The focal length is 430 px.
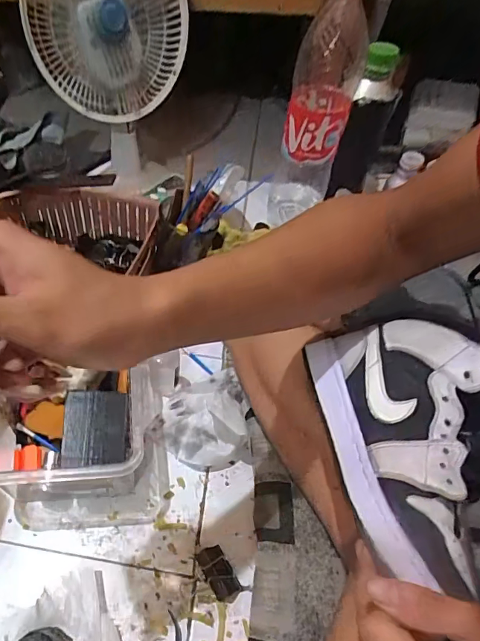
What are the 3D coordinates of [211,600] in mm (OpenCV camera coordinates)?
(-26, 285, 385)

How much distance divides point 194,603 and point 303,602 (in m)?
0.107

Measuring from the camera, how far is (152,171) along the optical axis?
0.846 m

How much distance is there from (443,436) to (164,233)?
449mm

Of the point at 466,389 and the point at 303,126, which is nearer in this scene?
the point at 466,389

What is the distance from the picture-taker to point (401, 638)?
201mm

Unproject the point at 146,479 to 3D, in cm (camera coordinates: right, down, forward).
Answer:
(-10.9, 18.9, 46.8)

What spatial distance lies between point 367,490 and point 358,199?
0.216 meters

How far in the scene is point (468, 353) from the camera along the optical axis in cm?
35.8

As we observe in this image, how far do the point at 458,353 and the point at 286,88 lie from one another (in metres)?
1.060

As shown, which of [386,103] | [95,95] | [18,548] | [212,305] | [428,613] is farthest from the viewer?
[386,103]

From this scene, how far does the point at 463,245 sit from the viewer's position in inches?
13.85

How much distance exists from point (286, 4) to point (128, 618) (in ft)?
2.764

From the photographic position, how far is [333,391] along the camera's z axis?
1.221 ft

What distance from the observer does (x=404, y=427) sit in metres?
0.322

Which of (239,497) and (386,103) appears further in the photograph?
(386,103)

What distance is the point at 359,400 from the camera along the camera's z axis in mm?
356

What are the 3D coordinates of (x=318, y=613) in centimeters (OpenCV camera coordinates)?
(7.5, 27.3, 36.6)

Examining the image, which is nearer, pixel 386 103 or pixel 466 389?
pixel 466 389

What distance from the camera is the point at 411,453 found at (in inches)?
11.96

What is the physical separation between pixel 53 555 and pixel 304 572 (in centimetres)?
26.2

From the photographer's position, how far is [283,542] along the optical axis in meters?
0.407

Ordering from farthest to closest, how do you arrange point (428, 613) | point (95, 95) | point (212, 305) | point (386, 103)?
point (386, 103), point (95, 95), point (212, 305), point (428, 613)
